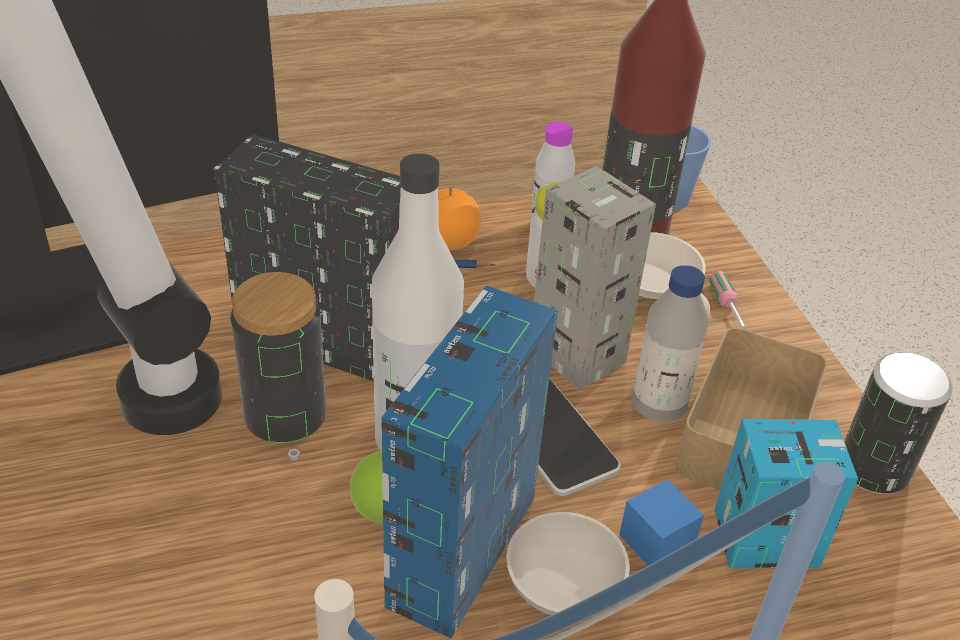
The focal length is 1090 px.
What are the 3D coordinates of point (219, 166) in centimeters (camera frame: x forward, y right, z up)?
(97.8, -23.4, 13.8)

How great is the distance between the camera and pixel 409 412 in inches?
28.84

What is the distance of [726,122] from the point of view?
3313 millimetres

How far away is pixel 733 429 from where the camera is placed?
1.04m

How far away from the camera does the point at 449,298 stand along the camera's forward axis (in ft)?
2.87

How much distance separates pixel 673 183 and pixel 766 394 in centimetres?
26.6

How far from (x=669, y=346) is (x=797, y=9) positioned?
10.863 feet

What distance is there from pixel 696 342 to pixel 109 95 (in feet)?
1.92

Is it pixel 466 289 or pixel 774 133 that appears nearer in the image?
pixel 466 289

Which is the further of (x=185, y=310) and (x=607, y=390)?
(x=607, y=390)

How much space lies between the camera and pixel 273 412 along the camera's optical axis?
96.9 cm

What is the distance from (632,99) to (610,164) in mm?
91

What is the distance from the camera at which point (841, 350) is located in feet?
8.39

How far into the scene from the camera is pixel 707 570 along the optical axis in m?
0.92

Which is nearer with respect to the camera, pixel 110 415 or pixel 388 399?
pixel 388 399

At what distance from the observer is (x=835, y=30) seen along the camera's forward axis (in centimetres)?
382.1

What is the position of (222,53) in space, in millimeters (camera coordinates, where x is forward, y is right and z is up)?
(1027, -243, 252)
